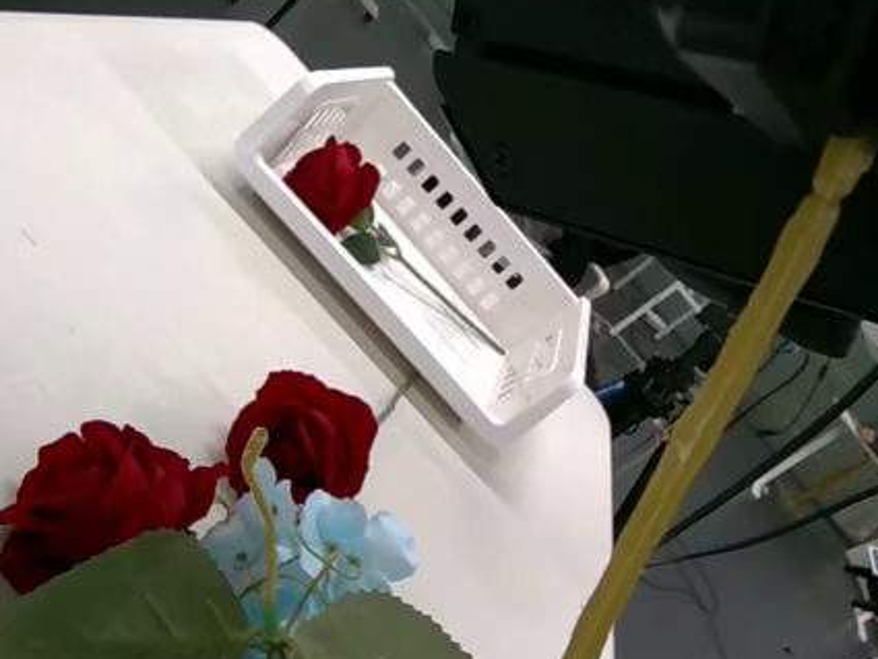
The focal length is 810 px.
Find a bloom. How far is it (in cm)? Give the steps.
Position in the image: (310, 432)
Edge pixels: (234, 425), (370, 449)
Span in pixels = sqrt((370 - 234)^2 + (449 - 425)^2) = 138 px
Actual span ≈ 8.3 cm
Distance = focal length * actual span / span in pixels = 810 * 8.3 / 138 = 48.7 cm
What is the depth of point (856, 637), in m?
4.765
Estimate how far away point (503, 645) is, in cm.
59.3
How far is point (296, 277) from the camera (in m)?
0.700
